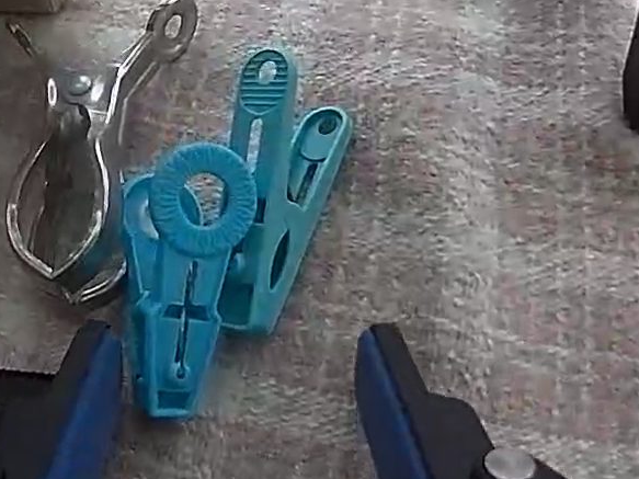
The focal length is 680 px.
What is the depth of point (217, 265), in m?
0.12
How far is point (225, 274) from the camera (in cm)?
12.6
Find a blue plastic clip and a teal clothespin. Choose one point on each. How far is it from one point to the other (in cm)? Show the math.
Blue plastic clip: pixel (177, 255), depth: about 12.3 cm
Teal clothespin: pixel (298, 157), depth: about 14.2 cm
Difference across the image: about 3.0 cm
Depth difference = 14.2 - 12.3 = 1.9 cm
Distance = sqrt(difference across the image^2 + depth difference^2) = sqrt(3.0^2 + 1.9^2) = 3.6 cm
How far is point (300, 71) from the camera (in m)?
0.16
